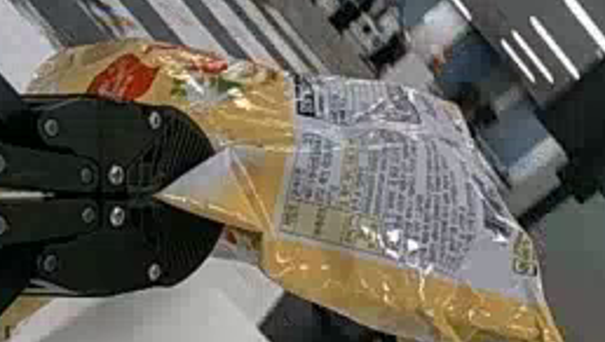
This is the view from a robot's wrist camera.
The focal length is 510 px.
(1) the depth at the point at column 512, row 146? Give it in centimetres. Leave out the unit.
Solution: 1337.7
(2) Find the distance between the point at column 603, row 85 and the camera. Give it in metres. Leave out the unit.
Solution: 1.262
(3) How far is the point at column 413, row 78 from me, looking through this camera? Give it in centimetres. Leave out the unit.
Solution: 874.6
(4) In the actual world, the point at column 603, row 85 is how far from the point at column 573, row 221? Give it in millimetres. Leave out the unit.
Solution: 884
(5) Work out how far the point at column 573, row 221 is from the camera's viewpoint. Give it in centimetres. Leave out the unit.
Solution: 196.2
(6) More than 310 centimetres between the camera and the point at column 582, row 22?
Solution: yes
